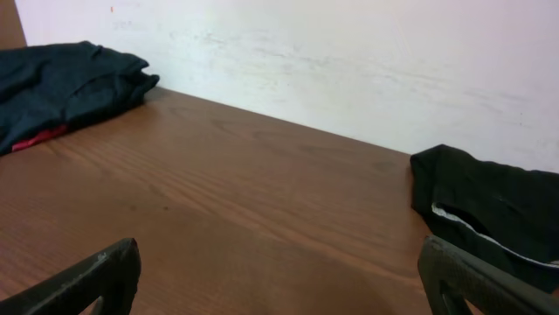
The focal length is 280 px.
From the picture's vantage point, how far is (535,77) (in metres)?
0.460

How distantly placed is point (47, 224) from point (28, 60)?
39.8 centimetres

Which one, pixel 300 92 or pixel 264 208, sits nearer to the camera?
pixel 264 208

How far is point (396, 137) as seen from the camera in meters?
0.582

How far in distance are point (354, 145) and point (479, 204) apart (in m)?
0.254

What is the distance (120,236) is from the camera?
0.308 meters

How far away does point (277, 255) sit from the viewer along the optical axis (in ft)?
1.034

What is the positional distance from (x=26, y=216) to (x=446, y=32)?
2.143 feet

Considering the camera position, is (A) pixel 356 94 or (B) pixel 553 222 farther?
(A) pixel 356 94

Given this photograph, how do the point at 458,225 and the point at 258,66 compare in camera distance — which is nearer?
the point at 458,225

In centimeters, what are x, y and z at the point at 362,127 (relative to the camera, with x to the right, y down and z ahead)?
(18.0, -6.1, 59.8)

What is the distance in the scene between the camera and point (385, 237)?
14.25 inches

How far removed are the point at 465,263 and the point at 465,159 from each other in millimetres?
483

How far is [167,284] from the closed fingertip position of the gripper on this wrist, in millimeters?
219

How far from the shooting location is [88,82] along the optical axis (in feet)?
1.773

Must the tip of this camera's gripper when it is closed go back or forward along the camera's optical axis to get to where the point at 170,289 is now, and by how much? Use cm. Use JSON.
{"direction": "forward", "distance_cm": 16.9}

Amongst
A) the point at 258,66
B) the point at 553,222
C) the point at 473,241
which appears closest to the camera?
the point at 473,241

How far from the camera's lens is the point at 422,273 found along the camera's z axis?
0.305ft

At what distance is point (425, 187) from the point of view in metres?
0.436

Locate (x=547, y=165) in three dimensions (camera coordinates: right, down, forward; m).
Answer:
(0.488, 0.017, 0.507)

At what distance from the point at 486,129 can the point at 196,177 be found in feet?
1.711

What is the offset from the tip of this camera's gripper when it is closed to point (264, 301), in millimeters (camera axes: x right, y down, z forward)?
(-12, 101, 171)

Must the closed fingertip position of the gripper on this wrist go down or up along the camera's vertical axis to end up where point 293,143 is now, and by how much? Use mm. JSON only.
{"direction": "up", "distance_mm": 61}

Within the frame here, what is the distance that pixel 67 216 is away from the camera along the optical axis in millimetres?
322

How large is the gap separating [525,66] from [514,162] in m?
0.175

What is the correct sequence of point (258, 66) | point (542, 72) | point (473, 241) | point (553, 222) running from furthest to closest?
point (258, 66), point (542, 72), point (553, 222), point (473, 241)

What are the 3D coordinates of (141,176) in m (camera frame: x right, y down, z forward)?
(-0.195, 0.029, 0.405)
